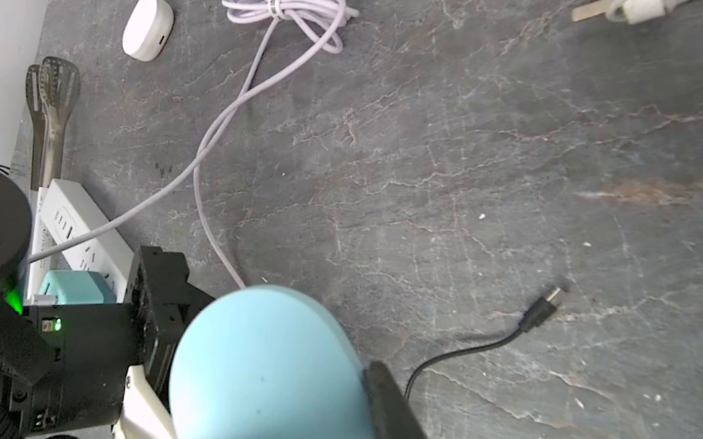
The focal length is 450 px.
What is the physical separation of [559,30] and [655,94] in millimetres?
60

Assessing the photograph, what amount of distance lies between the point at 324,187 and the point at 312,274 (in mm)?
60

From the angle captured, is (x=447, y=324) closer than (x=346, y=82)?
Yes

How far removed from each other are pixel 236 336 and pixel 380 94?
0.271 metres

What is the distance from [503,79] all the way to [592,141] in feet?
0.202

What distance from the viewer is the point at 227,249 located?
32.4cm

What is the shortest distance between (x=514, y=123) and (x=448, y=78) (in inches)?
2.09

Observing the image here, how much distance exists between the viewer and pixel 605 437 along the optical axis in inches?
8.89

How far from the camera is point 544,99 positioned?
0.922ft

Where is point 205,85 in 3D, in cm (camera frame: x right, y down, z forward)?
(-14.1, -12.0, 40.4)

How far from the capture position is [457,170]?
0.959 ft

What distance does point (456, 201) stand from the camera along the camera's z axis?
11.28 inches

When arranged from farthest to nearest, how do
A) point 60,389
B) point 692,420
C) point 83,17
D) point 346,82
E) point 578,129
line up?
point 83,17, point 346,82, point 578,129, point 692,420, point 60,389

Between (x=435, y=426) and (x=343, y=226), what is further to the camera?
(x=343, y=226)

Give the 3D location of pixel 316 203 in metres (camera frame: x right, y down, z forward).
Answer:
(-0.027, -0.011, 0.316)

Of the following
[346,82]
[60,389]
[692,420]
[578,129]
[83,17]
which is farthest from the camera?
[83,17]

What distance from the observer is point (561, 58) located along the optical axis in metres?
0.277

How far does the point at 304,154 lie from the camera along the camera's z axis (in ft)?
1.100

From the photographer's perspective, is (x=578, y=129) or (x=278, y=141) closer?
(x=578, y=129)

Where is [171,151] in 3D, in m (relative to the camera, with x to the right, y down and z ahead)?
(-0.165, -0.058, 0.383)

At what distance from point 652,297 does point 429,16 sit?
0.203 meters

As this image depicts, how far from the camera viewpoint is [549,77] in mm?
280

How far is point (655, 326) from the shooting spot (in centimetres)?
23.6
